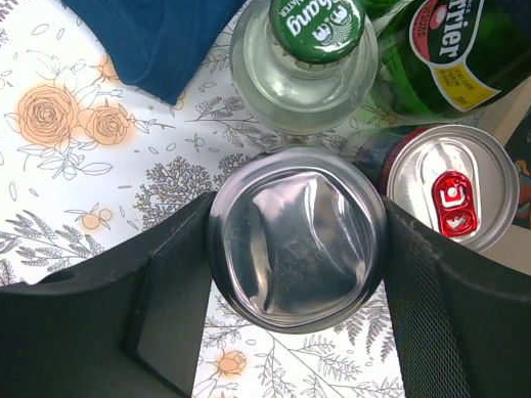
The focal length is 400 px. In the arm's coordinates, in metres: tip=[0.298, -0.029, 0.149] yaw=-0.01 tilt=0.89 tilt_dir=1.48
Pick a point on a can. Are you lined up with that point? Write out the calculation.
Can: pixel (297, 226)
Spot straight below the gripper: (295, 204)
Gap right in the image ≈ -0.002 m
Gap up in the image ≈ -0.002 m
Image right, in the arm's axes = (cos(yaw), sin(yaw)) = (cos(-0.01), sin(-0.01)) = (1.000, -0.010)
Image up, in the arm's axes = (-sin(yaw), cos(yaw)) = (0.010, 1.000)
Move = gap right · image right + gap up · image up = -0.002 · (1.000, -0.010) + (-0.002) · (0.010, 1.000) = (-0.002, -0.002) m
Goal = tip + move = (0.298, -0.029) + (-0.002, -0.002) = (0.296, -0.031) m
Distance to move = √((-0.002)² + (-0.002)²) = 0.003 m
Lined up (within 0.02 m)? 0.003 < 0.02, so yes
